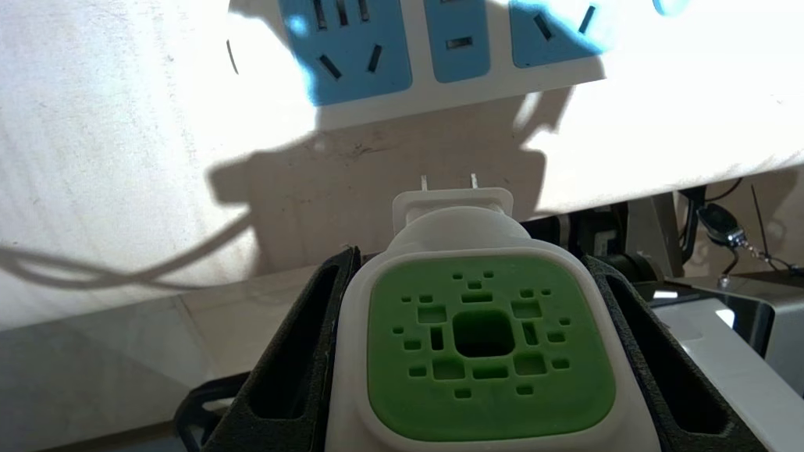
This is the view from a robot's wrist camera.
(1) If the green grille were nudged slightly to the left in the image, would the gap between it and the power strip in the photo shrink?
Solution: yes
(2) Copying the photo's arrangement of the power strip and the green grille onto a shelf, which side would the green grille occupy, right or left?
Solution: right
